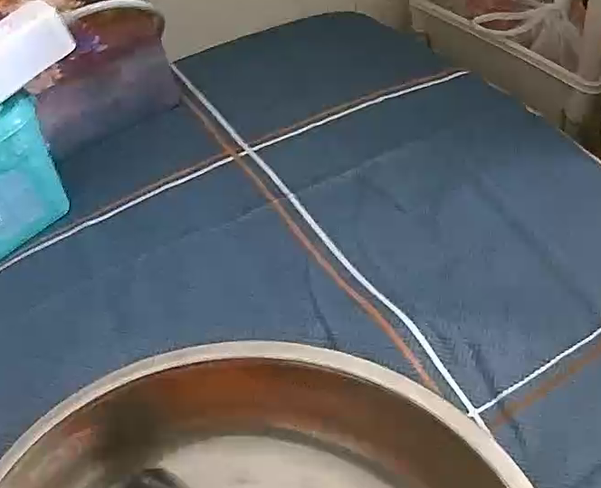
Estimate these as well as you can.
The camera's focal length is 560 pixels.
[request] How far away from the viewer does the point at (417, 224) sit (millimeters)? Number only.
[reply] 291
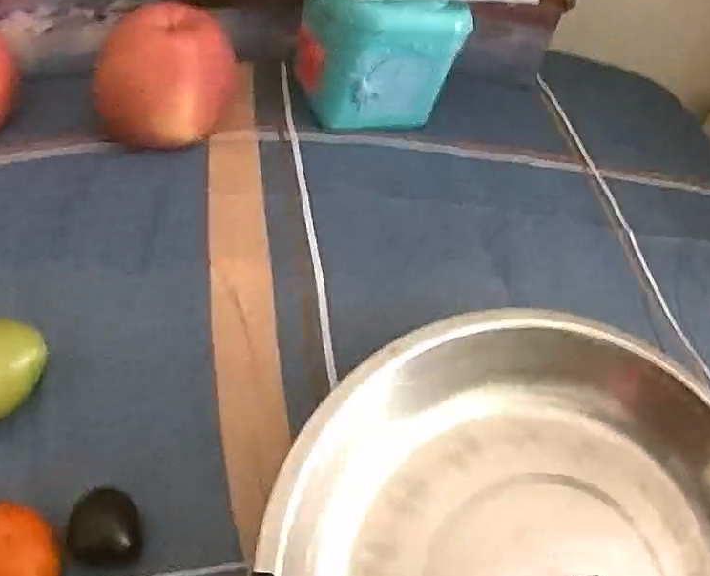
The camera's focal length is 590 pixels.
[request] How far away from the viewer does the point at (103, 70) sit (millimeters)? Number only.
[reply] 264
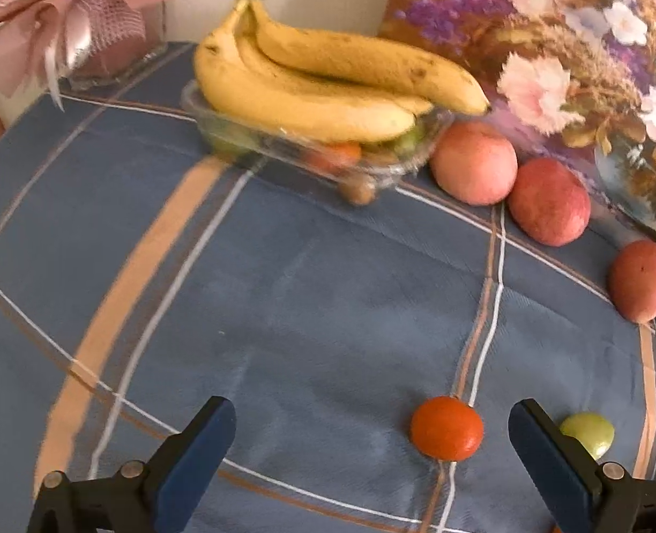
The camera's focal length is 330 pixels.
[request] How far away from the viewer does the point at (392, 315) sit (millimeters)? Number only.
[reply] 197
